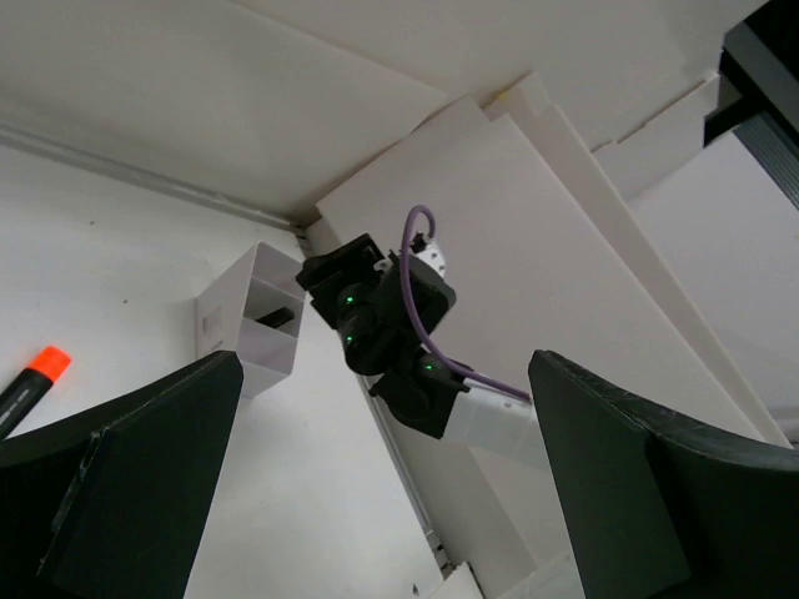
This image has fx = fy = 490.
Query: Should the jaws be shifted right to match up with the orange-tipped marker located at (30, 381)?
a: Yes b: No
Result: b
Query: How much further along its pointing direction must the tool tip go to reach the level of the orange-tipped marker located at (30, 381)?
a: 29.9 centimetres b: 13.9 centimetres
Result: b
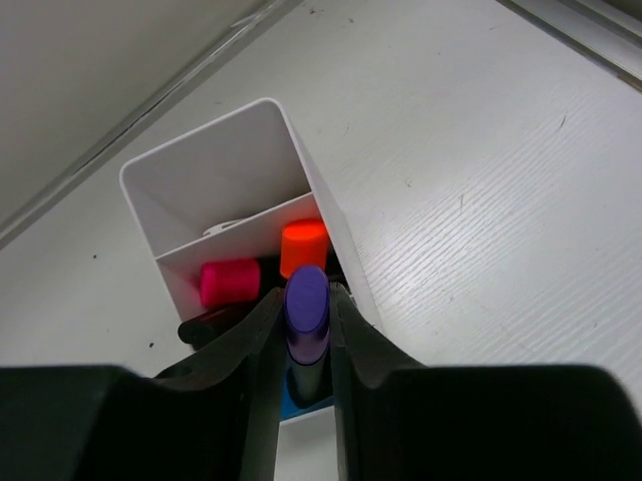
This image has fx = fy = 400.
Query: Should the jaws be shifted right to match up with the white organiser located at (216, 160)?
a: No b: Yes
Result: a
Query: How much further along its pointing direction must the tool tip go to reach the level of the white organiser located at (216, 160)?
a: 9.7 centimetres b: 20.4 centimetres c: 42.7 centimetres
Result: a
